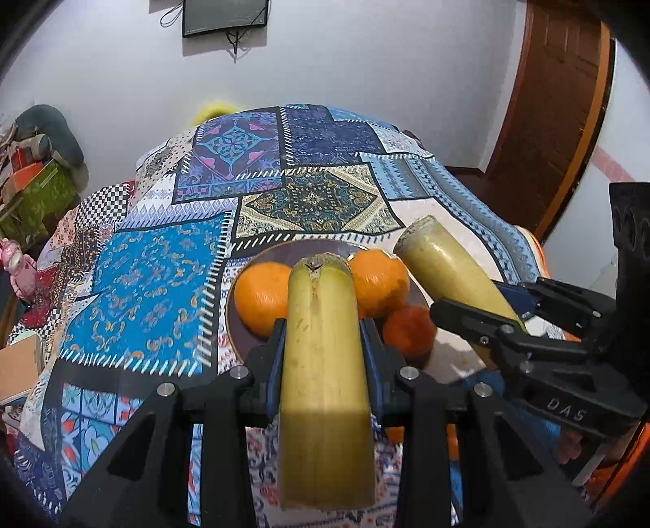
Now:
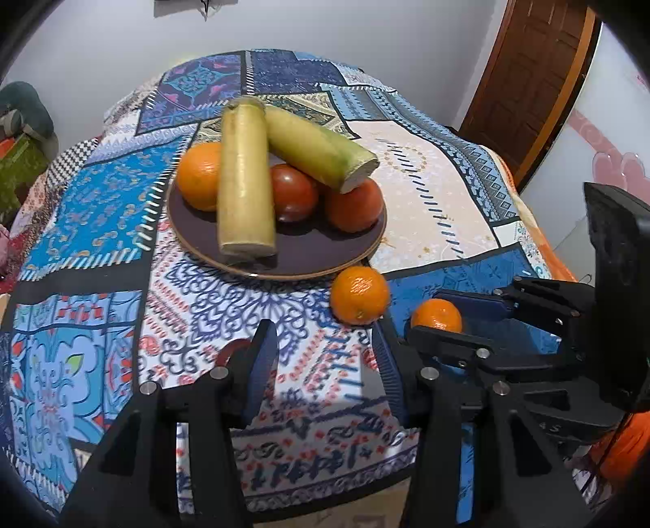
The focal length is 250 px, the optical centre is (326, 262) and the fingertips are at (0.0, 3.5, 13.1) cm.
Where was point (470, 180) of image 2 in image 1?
[508, 275]
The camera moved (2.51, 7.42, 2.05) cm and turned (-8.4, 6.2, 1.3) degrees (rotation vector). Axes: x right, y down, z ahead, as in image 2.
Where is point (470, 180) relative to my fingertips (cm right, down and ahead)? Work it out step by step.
Match in image 1: (508, 275)
Lens distortion: too large to triangulate
Estimated depth ~ 26.5 cm
Right of the camera ~ 18.2 cm
Down from the camera ~ -10.3 cm
From the fingertips = (right, down, depth) - fingertips = (18.2, -10.3, 26.5) - (0.0, 3.5, 13.1) = (18.2, -13.8, 13.4) cm
Between the fingers? no
